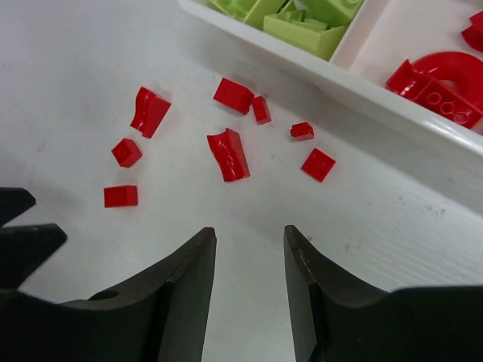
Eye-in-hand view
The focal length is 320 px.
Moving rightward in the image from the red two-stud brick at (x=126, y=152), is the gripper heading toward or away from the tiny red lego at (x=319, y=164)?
Toward
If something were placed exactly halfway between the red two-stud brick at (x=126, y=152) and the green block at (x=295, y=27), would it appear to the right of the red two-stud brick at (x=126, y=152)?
Yes
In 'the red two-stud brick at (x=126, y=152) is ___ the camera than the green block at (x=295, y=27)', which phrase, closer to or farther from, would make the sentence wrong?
Closer to
